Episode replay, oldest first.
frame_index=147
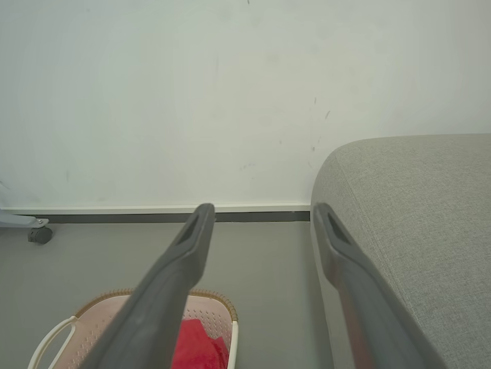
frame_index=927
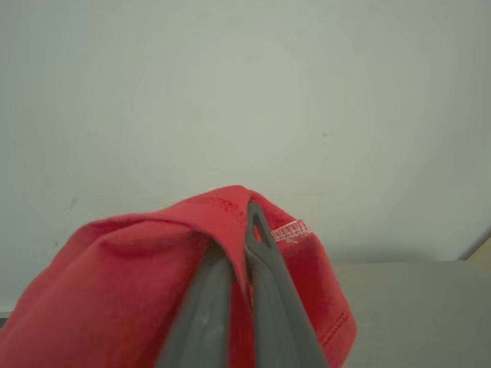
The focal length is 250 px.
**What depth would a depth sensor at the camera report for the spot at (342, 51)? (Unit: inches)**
13.0

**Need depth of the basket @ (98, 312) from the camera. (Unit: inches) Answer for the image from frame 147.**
18.7

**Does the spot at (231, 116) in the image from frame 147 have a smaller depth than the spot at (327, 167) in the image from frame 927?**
No.

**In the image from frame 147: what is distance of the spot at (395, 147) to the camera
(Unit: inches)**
17.0

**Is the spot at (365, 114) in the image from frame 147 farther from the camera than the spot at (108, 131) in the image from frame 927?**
Yes.

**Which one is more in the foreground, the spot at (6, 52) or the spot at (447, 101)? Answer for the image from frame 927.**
spot at (6, 52)

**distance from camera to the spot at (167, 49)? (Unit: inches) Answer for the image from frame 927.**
11.8

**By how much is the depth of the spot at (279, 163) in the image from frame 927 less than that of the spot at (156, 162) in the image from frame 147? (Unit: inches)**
14.0

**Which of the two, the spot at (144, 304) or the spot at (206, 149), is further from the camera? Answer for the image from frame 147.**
spot at (206, 149)

